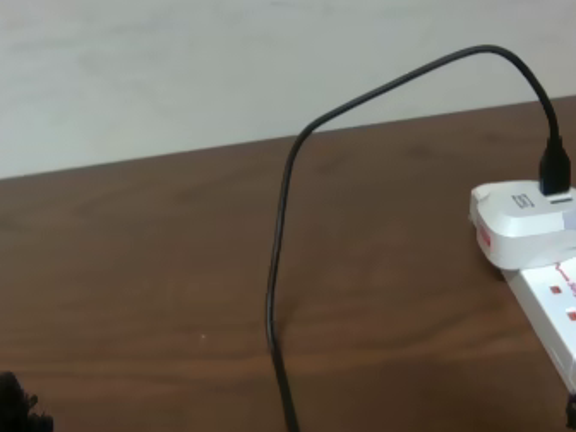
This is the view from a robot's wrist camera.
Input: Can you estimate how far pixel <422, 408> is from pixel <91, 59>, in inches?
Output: Straight line: 18.7 in.
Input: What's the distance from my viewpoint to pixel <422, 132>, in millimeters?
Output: About 568 mm.
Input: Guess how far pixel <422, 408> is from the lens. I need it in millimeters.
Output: Estimated at 287 mm.
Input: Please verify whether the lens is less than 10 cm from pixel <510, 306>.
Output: no
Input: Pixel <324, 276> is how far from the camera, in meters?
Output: The camera is 0.396 m from pixel <324, 276>.
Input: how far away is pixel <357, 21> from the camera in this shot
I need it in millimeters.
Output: Somewhere near 556 mm.
